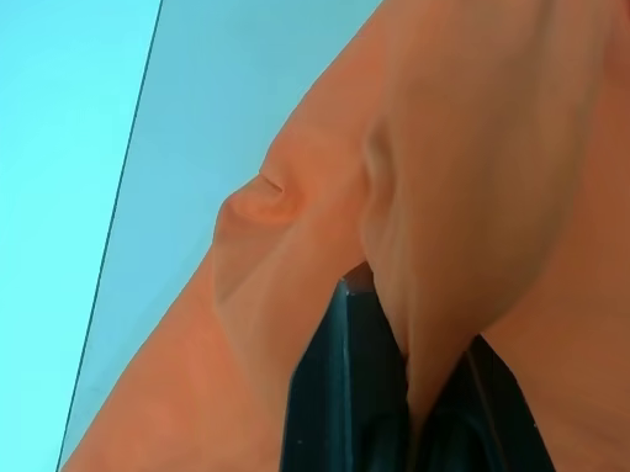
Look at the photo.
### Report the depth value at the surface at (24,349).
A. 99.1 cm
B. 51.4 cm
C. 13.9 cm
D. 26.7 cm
D. 26.7 cm

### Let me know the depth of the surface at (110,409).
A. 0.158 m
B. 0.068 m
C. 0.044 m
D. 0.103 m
A. 0.158 m

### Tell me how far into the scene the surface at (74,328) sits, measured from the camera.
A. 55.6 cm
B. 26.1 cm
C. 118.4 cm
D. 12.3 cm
B. 26.1 cm

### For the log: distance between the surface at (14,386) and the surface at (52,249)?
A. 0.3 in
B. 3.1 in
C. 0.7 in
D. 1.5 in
B. 3.1 in

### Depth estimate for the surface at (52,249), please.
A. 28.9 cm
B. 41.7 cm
A. 28.9 cm

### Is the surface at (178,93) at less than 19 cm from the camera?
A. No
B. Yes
A. No

